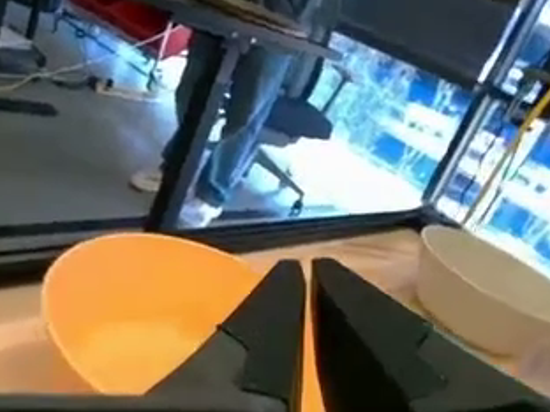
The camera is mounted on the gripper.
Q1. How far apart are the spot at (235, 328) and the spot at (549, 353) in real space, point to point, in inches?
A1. 26 in.

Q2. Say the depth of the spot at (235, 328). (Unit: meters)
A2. 0.08 m.

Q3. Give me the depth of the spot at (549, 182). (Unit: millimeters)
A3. 2858 mm.

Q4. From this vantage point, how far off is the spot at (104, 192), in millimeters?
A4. 2224 mm.

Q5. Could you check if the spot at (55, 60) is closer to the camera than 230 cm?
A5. No.

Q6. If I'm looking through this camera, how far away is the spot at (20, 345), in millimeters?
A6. 326 mm.

